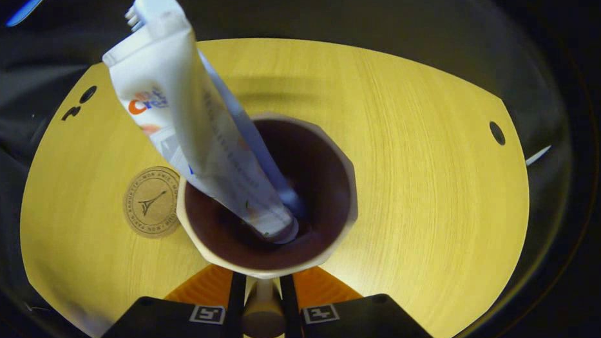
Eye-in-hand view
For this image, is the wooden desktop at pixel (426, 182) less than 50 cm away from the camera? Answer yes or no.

yes

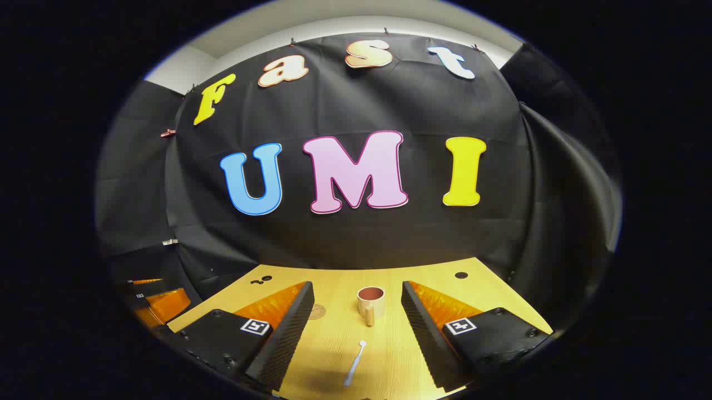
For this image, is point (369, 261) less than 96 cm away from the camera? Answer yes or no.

yes

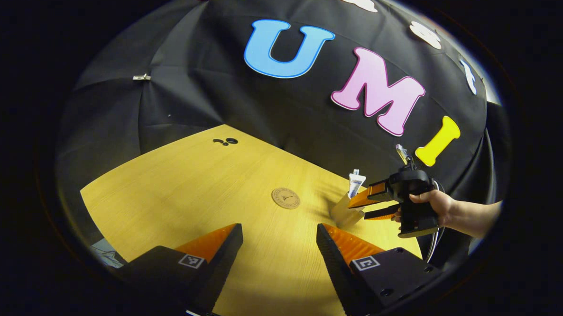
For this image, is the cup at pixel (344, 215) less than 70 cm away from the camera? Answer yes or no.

yes

